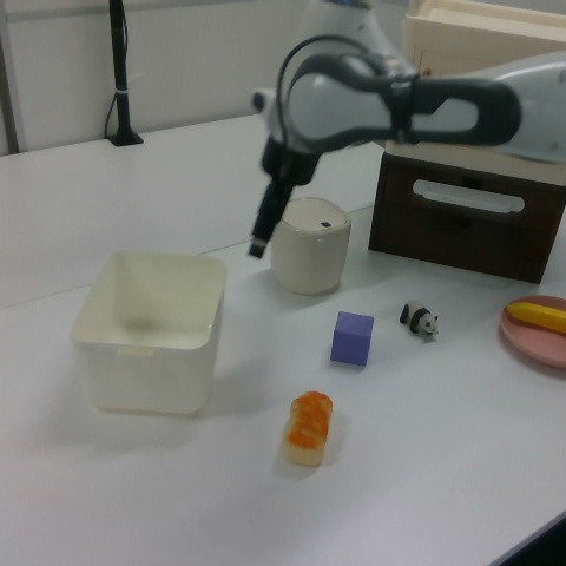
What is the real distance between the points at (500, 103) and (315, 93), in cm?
19.1
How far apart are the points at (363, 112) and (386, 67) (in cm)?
10.0
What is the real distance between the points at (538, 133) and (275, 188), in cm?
37.9
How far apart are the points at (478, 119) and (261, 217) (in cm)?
35.1
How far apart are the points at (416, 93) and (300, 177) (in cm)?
27.4
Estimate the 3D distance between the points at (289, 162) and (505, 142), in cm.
32.3
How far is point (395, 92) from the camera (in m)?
0.707
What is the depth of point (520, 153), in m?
0.702
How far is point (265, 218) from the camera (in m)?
0.935
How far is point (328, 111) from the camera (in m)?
0.742
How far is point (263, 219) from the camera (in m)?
0.936
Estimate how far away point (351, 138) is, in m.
0.754
